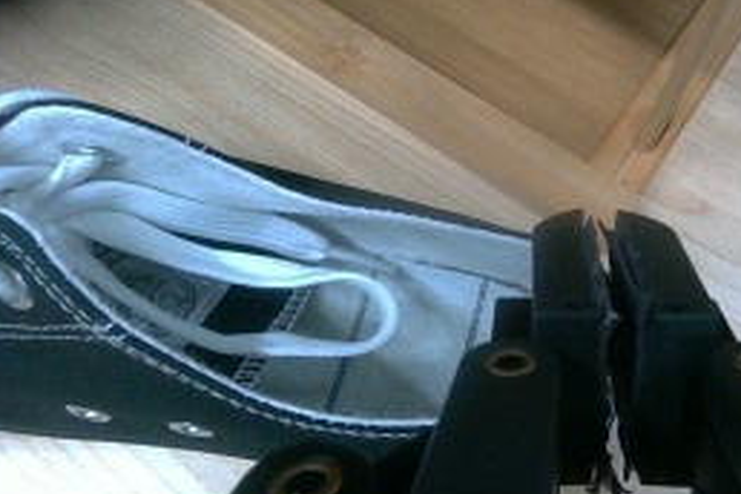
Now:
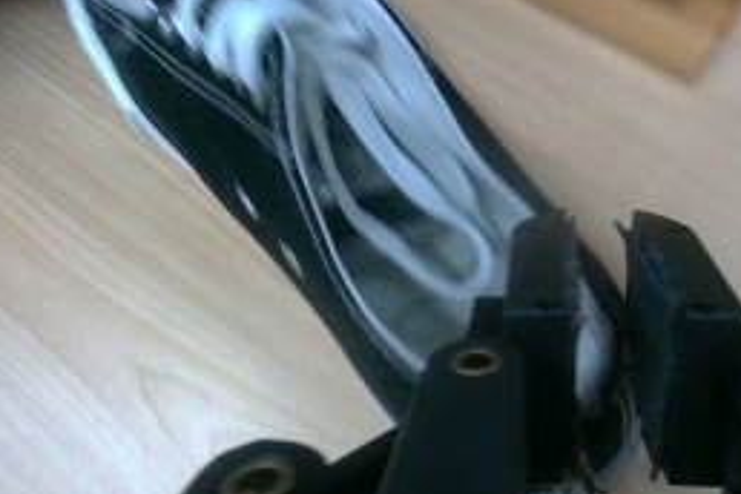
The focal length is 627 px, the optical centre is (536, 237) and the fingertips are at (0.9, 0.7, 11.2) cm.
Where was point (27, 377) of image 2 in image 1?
out of view
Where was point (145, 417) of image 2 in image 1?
out of view
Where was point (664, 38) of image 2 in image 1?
[579, 196]
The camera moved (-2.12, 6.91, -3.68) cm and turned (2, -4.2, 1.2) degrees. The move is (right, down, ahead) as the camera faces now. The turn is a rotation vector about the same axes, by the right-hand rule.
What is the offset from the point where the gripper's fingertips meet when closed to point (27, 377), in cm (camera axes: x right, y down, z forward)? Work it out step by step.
Same point in image 1: out of view, so can't triangulate
Depth by eye ~ 18.4 cm
Right of the camera ~ -15.1 cm
Down from the camera ~ 4.2 cm
From the fingertips = (right, down, depth) - fingertips = (-15.1, 4.2, 18.4) - (0.9, 0.7, 11.2) = (-16.0, 3.5, 7.2) cm
If I closed now, would that point be between the fingertips? no
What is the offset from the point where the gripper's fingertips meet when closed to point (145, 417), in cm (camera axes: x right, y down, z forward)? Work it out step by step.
Same point in image 1: out of view, so can't triangulate
Depth by eye ~ 18.0 cm
Right of the camera ~ -11.4 cm
Down from the camera ~ 5.3 cm
From the fingertips = (right, down, depth) - fingertips = (-11.4, 5.3, 18.0) - (0.9, 0.7, 11.2) = (-12.3, 4.6, 6.8) cm
If I closed now, would that point be between the fingertips? no
